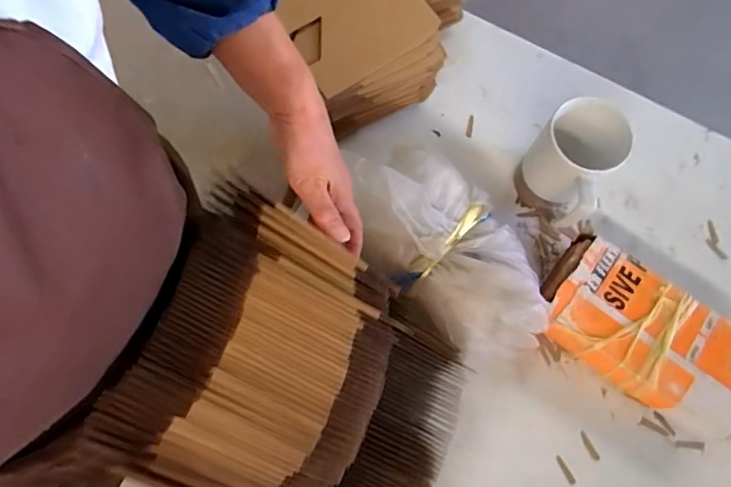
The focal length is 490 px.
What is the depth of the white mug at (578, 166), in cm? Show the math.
Opposite edges: (624, 115), (551, 224)
True size ≈ 14.5 cm
Apparent size = sqrt((624 - 551)^2 + (224 - 115)^2) = 131 px
Depth = focal length * true size / apparent size = 490 * 14.5 / 131 = 54.2 cm
